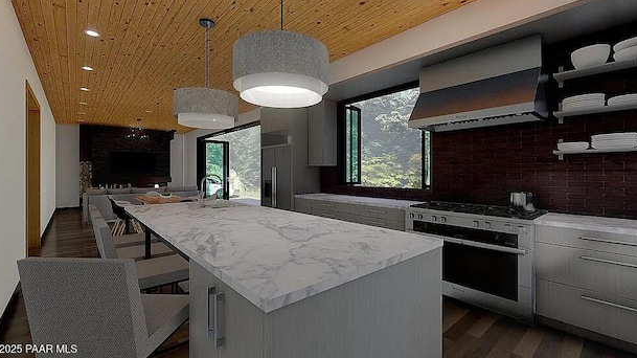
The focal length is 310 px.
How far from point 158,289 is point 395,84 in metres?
3.64

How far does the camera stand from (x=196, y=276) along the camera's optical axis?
135cm

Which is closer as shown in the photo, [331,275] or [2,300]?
[331,275]

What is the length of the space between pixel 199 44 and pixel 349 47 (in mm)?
1772

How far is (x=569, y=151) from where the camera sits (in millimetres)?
2518

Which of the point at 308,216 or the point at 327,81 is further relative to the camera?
the point at 308,216

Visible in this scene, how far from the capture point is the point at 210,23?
307 cm

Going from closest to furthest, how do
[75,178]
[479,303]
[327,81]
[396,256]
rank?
[396,256], [327,81], [479,303], [75,178]

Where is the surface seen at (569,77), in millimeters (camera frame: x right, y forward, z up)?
(2110, 2585, 848)

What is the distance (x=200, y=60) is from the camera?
4183mm

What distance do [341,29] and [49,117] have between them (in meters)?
7.39

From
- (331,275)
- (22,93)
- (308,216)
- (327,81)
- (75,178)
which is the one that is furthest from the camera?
(75,178)

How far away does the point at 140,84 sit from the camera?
17.5 ft

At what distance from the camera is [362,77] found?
3839 mm

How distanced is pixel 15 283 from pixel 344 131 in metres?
4.25

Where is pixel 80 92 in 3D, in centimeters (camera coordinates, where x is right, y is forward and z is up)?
(-450, 594, 163)

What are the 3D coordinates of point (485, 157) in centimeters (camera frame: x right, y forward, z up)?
(177, 326, 23)

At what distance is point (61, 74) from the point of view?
4.82 meters

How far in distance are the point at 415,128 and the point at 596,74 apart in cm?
152

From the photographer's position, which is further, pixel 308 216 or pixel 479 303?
pixel 479 303

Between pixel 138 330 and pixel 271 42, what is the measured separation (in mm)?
1371

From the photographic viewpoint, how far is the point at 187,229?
5.84 feet

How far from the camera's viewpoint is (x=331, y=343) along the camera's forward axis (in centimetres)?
103
